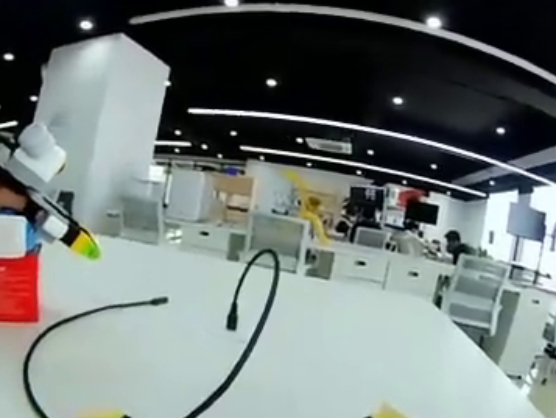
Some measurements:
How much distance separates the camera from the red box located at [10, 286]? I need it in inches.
12.4 in
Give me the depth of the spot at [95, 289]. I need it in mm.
525 mm
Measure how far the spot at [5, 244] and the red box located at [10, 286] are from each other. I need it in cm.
6.3 cm
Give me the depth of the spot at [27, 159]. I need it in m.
0.318 m
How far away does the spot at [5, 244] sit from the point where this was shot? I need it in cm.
29.7 cm
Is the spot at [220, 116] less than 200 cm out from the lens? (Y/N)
N
